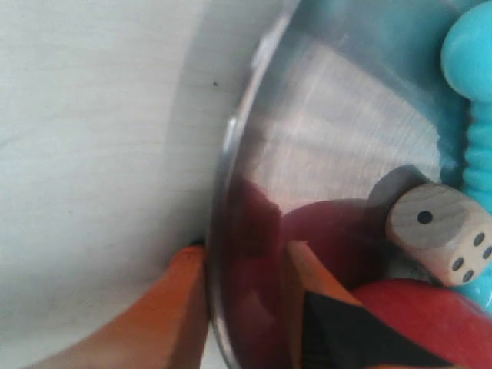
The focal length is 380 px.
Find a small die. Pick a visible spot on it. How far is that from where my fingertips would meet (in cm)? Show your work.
Where the fingertips would meet: at (249, 268), depth: about 12.0 cm
Small die: at (440, 227), depth: about 12.7 cm
Forward = object depth - fingertip depth = 12.7 - 12.0 = 0.7 cm
Right of the fingertips: about 6.3 cm
Down from the fingertips: about -1.2 cm
Straight-line distance = sqrt(forward^2 + right^2 + down^2) = sqrt(0.7^2 + 6.3^2 + (-1.2)^2) = 6.5 cm
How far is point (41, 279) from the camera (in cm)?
10.9
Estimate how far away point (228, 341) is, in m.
0.123
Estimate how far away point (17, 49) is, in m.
0.087
